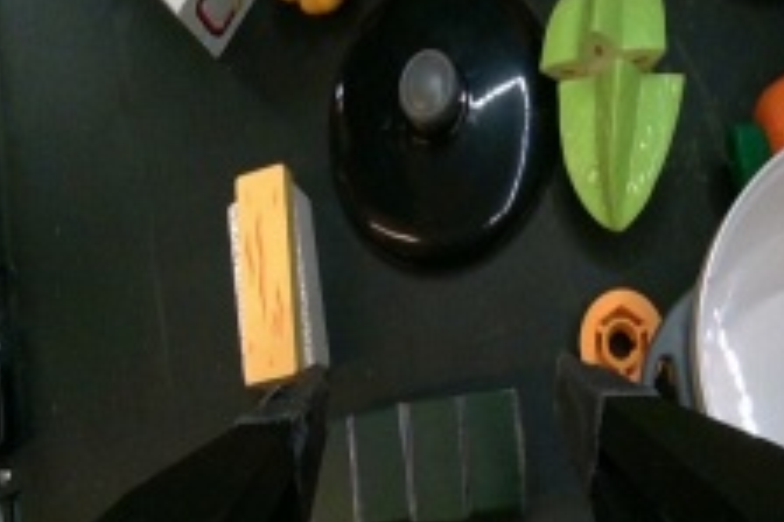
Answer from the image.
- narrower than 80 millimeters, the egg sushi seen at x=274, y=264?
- Yep
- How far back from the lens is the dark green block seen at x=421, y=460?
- 226 millimeters.
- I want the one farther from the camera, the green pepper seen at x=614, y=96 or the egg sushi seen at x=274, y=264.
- The egg sushi is further away.
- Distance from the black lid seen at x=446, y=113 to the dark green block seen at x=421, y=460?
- 118 millimeters
